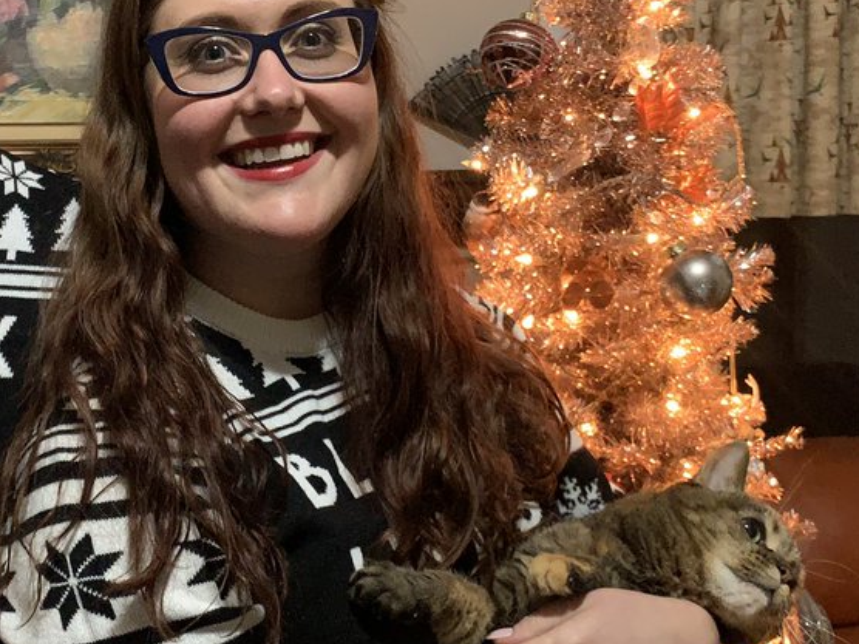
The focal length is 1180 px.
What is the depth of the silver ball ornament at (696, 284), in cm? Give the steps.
Opposite edges: (666, 280), (734, 280)
Real size ≈ 10.6 cm
Apparent size = 734 - 666 = 68 px
Distance = focal length × real size / apparent size = 1180 × 10.6 / 68 = 183.9 cm
